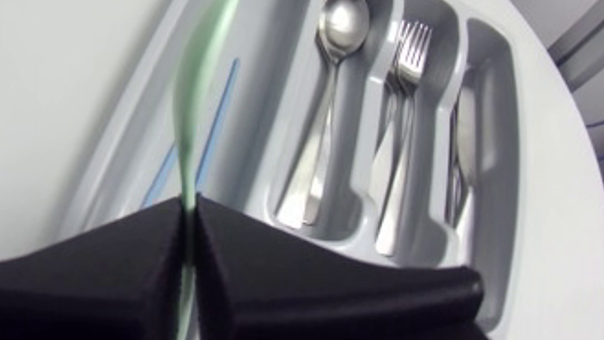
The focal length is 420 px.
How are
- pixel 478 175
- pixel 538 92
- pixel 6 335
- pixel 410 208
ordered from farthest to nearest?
pixel 538 92
pixel 478 175
pixel 410 208
pixel 6 335

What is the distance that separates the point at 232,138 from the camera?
273 millimetres

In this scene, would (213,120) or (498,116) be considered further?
(498,116)

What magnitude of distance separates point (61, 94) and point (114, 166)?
0.082 m

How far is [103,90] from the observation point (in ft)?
0.828

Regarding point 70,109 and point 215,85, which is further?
point 215,85

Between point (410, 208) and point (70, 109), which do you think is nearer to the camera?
point (70, 109)

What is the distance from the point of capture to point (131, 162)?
0.235 metres

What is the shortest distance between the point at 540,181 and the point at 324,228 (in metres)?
0.254

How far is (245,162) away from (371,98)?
4.06 inches

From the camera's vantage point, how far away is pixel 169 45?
0.232 meters

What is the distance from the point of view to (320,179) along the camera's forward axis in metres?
0.285

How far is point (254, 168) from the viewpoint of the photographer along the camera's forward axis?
0.762ft

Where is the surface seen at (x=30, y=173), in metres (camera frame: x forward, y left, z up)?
(0.217, 0.163, -0.008)

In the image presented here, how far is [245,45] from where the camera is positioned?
0.303m

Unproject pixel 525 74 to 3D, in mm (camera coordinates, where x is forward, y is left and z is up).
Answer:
(431, -268, 95)

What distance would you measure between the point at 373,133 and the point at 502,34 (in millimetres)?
174

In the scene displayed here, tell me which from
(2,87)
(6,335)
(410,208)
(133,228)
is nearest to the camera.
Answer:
(6,335)

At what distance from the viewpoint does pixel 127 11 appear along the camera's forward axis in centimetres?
27.8

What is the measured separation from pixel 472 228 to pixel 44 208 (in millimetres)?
307

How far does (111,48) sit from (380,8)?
215 millimetres

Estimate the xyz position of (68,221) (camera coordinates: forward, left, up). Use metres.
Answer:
(0.182, 0.112, -0.029)

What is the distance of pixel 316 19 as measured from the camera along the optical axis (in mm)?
266
